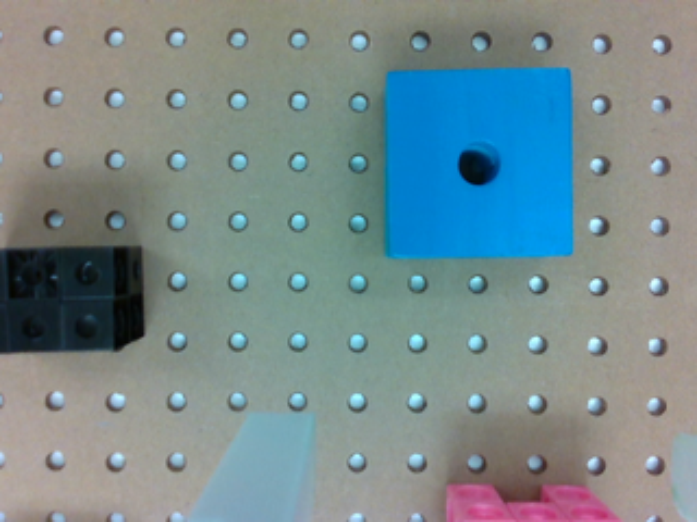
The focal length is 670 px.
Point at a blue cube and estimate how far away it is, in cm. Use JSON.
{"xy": [480, 188], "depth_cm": 25.2}
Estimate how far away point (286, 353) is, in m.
0.283
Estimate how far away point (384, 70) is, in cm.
28.2
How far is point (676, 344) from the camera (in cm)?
28.5
